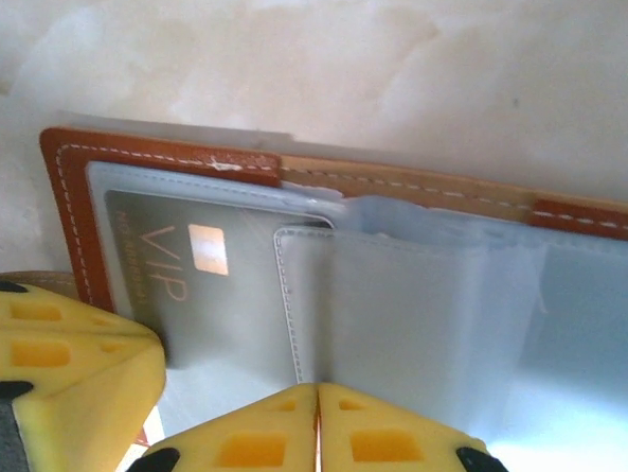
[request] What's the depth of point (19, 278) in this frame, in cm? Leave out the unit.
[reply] 12.3
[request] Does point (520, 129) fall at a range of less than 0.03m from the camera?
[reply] No
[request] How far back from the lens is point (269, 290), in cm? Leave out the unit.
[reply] 8.8
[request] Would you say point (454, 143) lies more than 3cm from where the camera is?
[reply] Yes
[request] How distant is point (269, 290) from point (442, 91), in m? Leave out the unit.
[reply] 0.050
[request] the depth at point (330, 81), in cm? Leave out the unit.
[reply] 7.3
